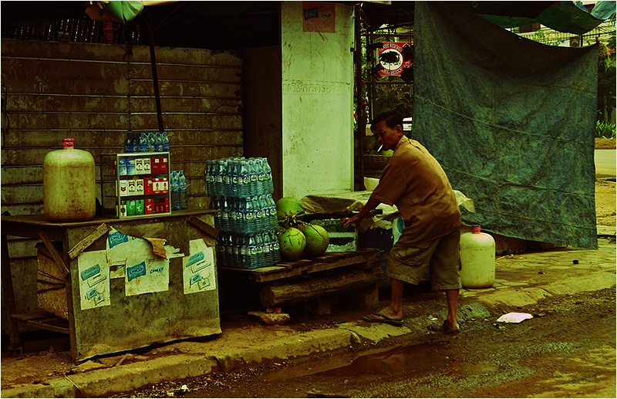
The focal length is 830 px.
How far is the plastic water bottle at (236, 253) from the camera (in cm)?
752.0
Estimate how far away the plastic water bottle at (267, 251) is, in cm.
754.3
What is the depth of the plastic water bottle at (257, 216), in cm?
749.2
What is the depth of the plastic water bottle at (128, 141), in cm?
702.0
